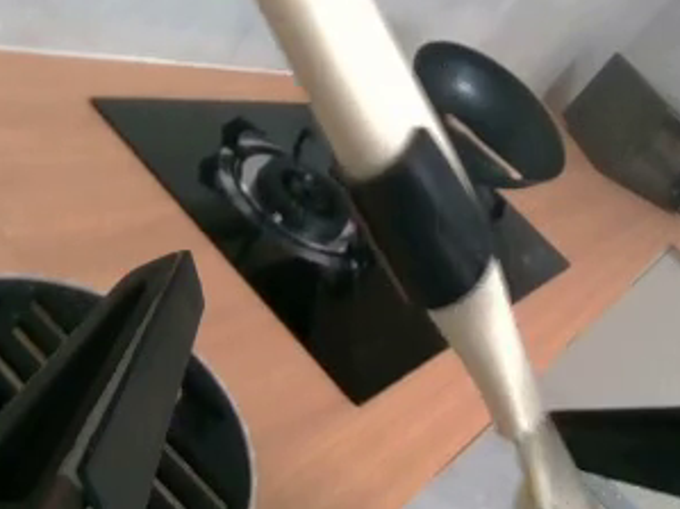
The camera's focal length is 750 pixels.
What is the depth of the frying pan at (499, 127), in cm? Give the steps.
Real span: about 24.8 cm
Opposite edges: (457, 43), (529, 186)
Apparent span = sqrt((529 - 457)^2 + (186 - 43)^2) = 160 px
Depth = focal length * real span / apparent span = 750 * 24.8 / 160 = 116.2 cm
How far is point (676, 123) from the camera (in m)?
1.814
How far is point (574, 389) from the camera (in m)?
2.069
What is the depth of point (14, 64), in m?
0.680
